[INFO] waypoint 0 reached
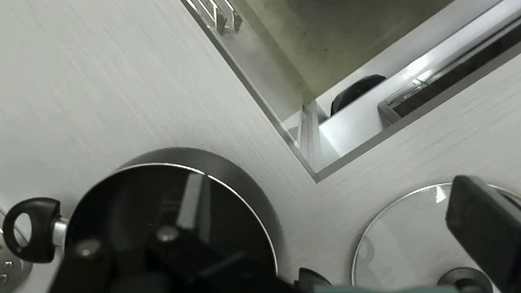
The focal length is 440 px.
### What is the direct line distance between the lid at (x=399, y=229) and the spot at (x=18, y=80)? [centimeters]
52.4

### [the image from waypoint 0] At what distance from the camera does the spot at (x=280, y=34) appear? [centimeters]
147.5

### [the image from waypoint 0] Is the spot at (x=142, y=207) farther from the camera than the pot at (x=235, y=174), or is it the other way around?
spot at (x=142, y=207)

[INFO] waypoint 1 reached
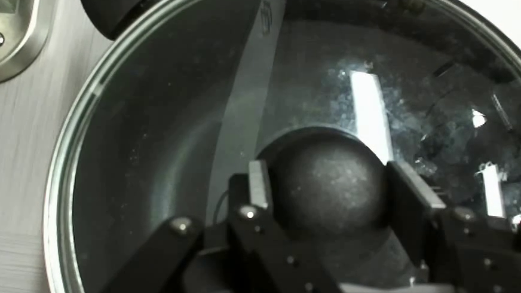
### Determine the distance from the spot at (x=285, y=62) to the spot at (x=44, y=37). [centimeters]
23.9

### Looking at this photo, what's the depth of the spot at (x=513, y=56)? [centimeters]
22.5

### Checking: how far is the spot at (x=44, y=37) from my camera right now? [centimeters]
36.6

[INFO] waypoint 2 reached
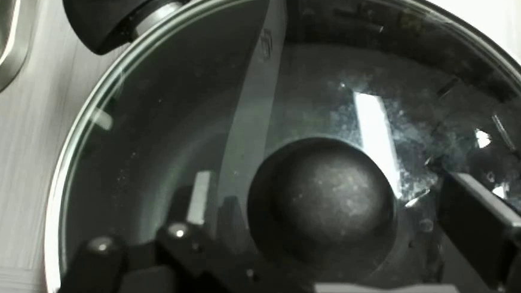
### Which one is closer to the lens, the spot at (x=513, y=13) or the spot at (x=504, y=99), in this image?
spot at (x=504, y=99)

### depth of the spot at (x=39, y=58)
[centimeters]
35.3

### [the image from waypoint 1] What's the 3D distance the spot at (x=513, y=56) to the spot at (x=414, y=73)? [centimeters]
4.7

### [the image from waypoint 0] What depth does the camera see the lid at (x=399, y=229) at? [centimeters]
54.7

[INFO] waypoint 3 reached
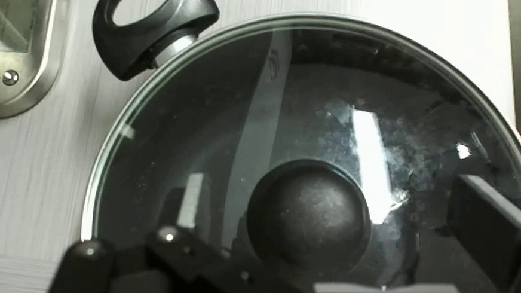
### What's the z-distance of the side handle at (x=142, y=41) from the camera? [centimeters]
27.6

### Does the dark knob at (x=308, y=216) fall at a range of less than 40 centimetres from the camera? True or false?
True

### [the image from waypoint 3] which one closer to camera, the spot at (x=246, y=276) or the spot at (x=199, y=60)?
spot at (x=246, y=276)

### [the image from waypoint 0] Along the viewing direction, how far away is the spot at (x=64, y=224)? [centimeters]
49.4

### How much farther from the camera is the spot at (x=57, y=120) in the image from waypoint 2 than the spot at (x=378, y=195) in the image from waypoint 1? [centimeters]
17.0

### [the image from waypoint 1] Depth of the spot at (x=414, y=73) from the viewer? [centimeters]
23.5

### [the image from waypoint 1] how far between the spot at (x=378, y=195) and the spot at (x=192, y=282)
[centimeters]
8.5

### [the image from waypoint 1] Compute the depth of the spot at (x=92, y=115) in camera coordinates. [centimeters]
22.3

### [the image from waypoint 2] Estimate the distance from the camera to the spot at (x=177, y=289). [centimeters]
11.1

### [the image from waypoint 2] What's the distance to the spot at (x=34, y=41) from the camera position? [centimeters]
35.8

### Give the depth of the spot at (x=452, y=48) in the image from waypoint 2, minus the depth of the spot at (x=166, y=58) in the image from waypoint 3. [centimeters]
-4.6

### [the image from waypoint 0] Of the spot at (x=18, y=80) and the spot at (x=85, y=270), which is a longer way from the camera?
spot at (x=18, y=80)

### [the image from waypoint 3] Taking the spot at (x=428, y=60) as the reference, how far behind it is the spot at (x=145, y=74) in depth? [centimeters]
12.0

